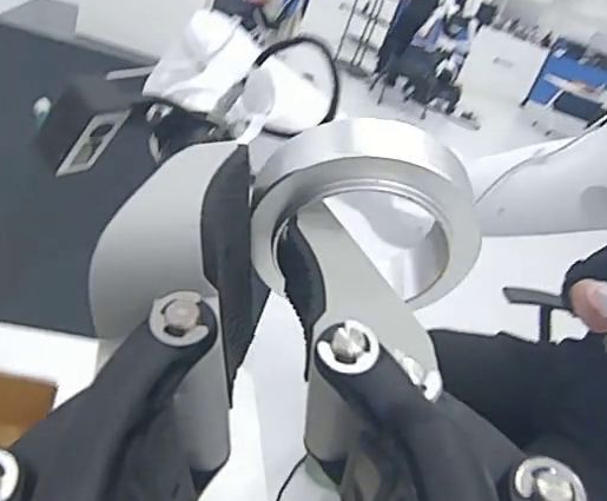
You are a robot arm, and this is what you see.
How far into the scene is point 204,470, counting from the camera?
about 101 mm
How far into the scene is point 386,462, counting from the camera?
about 84 mm
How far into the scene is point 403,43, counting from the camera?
about 5683 mm
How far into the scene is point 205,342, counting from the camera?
about 89 mm
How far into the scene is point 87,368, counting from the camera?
about 674 mm
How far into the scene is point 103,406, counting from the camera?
about 81 mm
